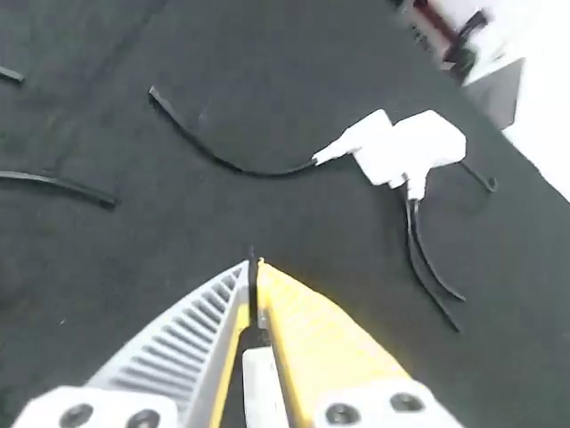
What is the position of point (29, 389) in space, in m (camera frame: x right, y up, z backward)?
(-0.108, -0.079, -0.178)

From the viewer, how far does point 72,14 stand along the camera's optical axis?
22.7cm

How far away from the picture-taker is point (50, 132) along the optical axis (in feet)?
0.680

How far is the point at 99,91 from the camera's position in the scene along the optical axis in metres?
0.224

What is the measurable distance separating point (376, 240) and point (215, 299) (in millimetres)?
210

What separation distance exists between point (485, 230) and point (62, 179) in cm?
33.8

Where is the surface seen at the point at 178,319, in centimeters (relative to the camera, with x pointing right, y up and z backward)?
(-2.4, -2.7, -10.1)

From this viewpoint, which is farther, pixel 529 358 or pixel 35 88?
pixel 529 358

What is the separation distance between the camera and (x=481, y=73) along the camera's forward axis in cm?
112.5

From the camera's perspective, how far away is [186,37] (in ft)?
0.850

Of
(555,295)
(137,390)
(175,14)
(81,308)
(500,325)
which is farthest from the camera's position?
(555,295)

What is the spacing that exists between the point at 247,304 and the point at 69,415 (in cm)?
5.8

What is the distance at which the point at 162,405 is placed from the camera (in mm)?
72

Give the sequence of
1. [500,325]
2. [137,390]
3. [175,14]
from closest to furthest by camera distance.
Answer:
[137,390] → [175,14] → [500,325]

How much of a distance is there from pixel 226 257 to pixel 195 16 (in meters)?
0.158

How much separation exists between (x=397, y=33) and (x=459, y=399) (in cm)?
30.9

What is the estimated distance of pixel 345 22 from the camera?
1.105ft

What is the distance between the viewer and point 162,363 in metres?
0.087

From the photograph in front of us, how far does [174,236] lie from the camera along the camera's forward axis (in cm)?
22.5

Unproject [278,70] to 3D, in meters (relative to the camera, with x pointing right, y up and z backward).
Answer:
(0.002, 0.099, -0.290)

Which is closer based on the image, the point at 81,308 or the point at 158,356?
the point at 158,356

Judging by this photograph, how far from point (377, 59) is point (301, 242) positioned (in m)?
0.183

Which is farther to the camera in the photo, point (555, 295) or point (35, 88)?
point (555, 295)
